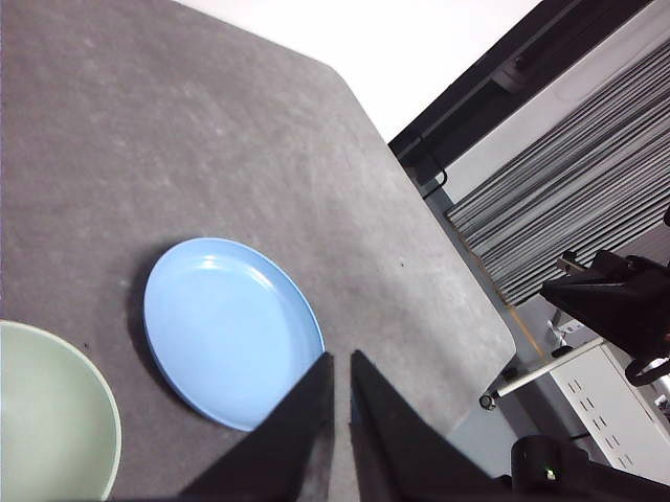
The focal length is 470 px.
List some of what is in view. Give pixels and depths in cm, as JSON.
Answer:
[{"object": "green bowl", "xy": [52, 414], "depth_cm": 31.1}, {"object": "blue plate", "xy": [231, 329], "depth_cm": 46.0}]

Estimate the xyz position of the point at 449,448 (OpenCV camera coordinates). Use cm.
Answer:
(1.7, 3.2, 7.8)

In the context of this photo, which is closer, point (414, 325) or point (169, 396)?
point (169, 396)

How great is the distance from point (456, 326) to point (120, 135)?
0.605 m

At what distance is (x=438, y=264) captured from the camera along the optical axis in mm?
939

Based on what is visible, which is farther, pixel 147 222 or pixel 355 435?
pixel 147 222

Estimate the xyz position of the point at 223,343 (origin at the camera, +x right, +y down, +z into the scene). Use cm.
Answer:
(-11.1, 8.6, 44.3)

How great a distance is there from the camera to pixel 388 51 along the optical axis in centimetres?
123.1

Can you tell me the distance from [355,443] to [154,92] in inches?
23.04

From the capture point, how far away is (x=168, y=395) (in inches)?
14.98

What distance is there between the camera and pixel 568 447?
1.617 ft

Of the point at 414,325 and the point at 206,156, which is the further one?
the point at 414,325

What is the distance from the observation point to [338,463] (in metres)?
0.468

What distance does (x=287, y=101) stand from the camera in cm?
85.3

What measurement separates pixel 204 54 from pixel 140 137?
0.887 ft

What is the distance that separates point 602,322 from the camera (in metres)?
0.369

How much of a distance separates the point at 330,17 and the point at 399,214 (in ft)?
1.482

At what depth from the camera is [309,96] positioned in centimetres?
94.4
